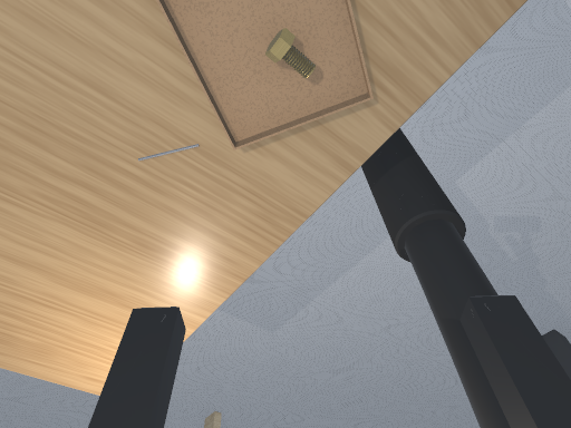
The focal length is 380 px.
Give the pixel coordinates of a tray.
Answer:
(253, 78)

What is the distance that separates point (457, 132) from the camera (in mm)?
1348

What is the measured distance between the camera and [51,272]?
0.508m

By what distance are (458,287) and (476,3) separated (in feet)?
0.859

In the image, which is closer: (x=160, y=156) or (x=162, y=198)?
(x=160, y=156)

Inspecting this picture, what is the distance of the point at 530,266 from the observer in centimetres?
179.3

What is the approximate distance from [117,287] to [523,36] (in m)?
1.328

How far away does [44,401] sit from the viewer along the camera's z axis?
232.3 cm

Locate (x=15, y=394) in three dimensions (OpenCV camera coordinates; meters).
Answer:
(-1.618, 1.077, 2.254)

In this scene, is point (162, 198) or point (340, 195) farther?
point (340, 195)

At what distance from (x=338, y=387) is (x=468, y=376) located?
2288 mm

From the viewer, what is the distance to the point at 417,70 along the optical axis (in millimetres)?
368

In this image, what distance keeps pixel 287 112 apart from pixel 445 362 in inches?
92.20

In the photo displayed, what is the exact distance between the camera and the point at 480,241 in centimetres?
167.7

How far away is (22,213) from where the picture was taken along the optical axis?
0.448 metres

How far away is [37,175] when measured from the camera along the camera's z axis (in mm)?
418

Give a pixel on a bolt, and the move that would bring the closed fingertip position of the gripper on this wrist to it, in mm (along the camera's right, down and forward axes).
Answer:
(289, 54), offset (-8, -170, 219)

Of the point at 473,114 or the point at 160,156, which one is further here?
the point at 473,114

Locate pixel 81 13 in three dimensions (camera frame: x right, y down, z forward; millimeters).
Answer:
(-176, -173, 325)
